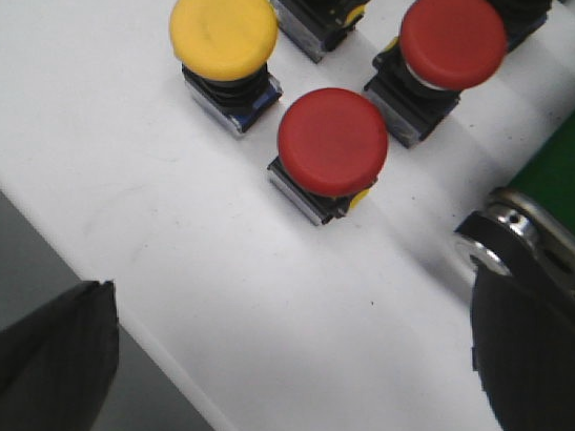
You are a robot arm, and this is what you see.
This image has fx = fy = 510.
- pixel (395,266) camera distance (centimetres): 24.1
- pixel (53,103) depth value (centimetres): 24.7
- depth to pixel (246,319) (centimetres): 23.5
- nearest pick (pixel (287,266), pixel (116,353)): pixel (116,353)
- pixel (111,217) depth (from camera) (centimetres): 24.0
- camera-to-pixel (63,62) distance (centimetres): 25.0
- estimated 3D distance, pixel (111,217) to pixel (116,353) (centimetres): 15.3
